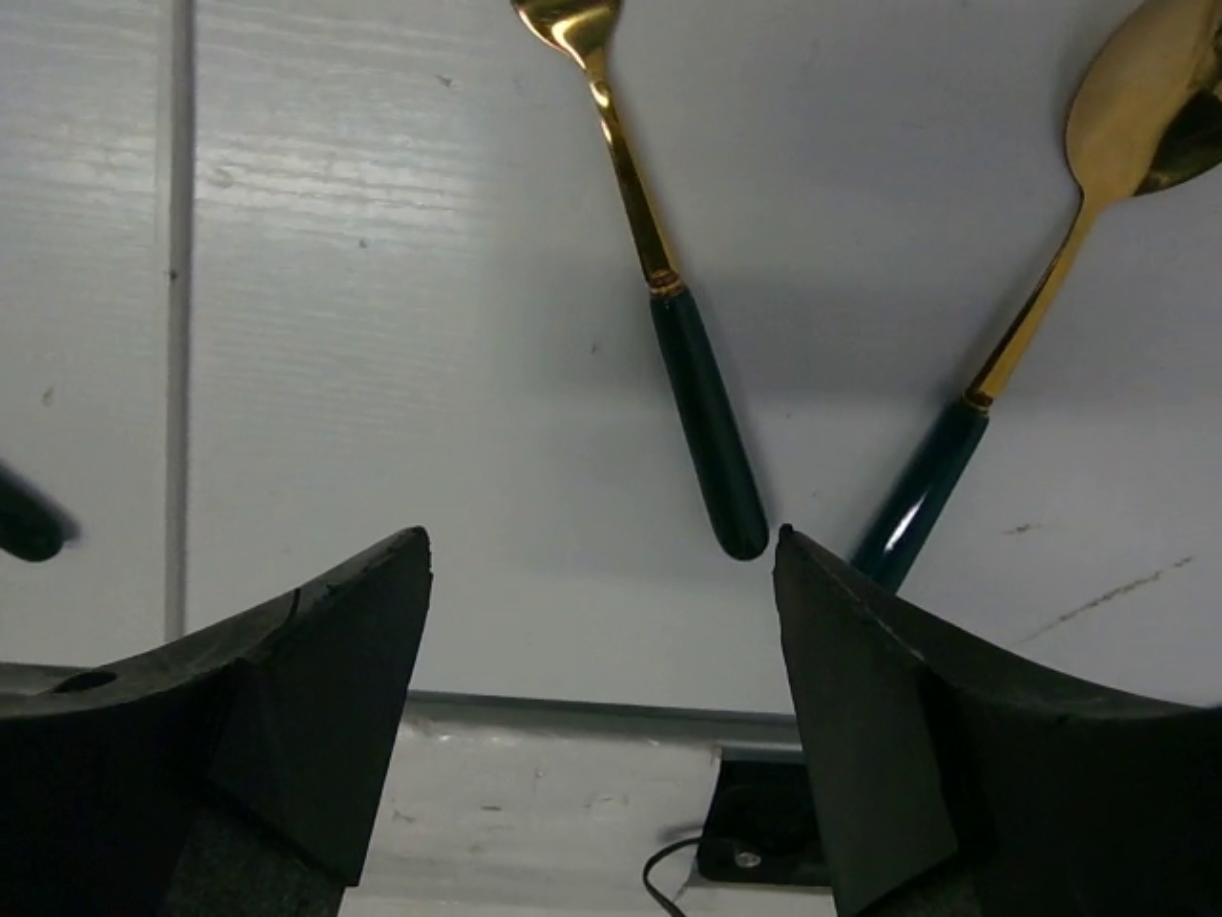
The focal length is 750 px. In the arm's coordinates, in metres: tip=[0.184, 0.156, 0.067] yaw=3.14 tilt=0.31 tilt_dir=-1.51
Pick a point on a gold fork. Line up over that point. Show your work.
Gold fork: pixel (678, 383)
Where the gripper would land: (612, 406)
Error right in the image ≈ 0.017 m
Error up in the image ≈ 0.010 m
Image right, in the arm's axes = (cos(yaw), sin(yaw)) = (cos(3.14), sin(3.14)) = (-1.000, 0.002)
Image up, in the arm's axes = (-sin(yaw), cos(yaw)) = (-0.002, -1.000)
Move = error right * image right + error up * image up = 0.017 * (-1.000, 0.002) + 0.010 * (-0.002, -1.000) = (-0.017, -0.010) m
New position = tip + move = (0.184, 0.156) + (-0.017, -0.010) = (0.167, 0.146) m
Length of the move = sqrt((-0.017)^2 + (-0.010)^2) = 0.01972 m
Already lined up (within 0.02 m)? 0.01972 < 0.02, so yes
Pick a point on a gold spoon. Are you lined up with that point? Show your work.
Gold spoon: pixel (1127, 119)
Where the gripper would land: (612, 406)
Error right in the image ≈ 0.107 m
Error up in the image ≈ 0.071 m
Image right, in the arm's axes = (cos(yaw), sin(yaw)) = (cos(3.14), sin(3.14)) = (-1.000, 0.002)
Image up, in the arm's axes = (-sin(yaw), cos(yaw)) = (-0.002, -1.000)
Move = error right * image right + error up * image up = 0.107 * (-1.000, 0.002) + 0.071 * (-0.002, -1.000) = (-0.107, -0.071) m
New position = tip + move = (0.184, 0.156) + (-0.107, -0.071) = (0.077, 0.085) m
Length of the move = sqrt((-0.107)^2 + (-0.071)^2) = 0.128 m
Lined up (within 0.02 m)? 0.128 >= 0.02, so no
